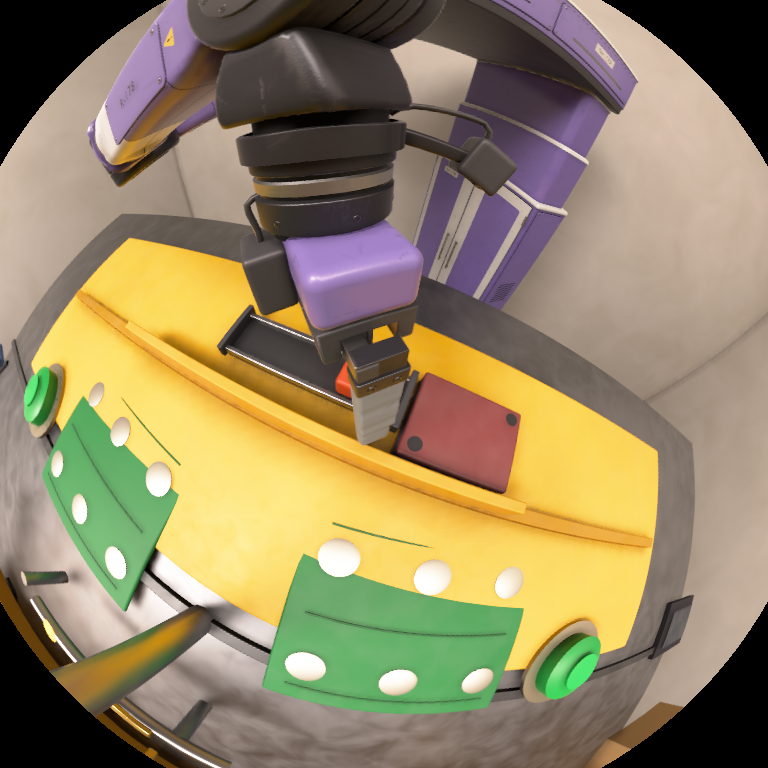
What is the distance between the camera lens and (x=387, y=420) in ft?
0.562

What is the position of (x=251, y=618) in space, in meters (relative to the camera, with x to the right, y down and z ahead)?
(-0.144, 0.254, 0.182)

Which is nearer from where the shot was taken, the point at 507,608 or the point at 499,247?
the point at 507,608

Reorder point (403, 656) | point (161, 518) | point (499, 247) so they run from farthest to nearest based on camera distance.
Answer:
1. point (499, 247)
2. point (161, 518)
3. point (403, 656)

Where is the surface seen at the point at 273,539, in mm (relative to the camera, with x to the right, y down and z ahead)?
(-112, 157, 221)

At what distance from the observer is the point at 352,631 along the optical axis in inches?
7.31

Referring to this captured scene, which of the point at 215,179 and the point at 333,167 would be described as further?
the point at 215,179

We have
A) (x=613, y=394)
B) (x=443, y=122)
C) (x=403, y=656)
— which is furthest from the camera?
(x=443, y=122)

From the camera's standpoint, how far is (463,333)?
0.386 metres

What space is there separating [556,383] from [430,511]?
29.7 cm

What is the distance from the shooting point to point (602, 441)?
0.329m

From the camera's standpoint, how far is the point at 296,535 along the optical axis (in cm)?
22.7

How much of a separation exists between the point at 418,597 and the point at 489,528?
0.111 metres

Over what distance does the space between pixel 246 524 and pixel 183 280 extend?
402 mm

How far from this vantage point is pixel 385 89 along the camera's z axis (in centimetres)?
5.2

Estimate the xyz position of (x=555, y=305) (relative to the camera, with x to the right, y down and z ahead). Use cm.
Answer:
(105.3, -48.2, 135.0)

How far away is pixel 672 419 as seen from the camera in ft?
3.758

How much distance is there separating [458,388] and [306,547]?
236 millimetres

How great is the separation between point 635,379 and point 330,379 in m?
2.326

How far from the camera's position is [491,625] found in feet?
0.655

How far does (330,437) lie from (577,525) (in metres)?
0.334

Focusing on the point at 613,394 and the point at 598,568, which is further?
the point at 613,394

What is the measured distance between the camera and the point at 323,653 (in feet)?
0.547
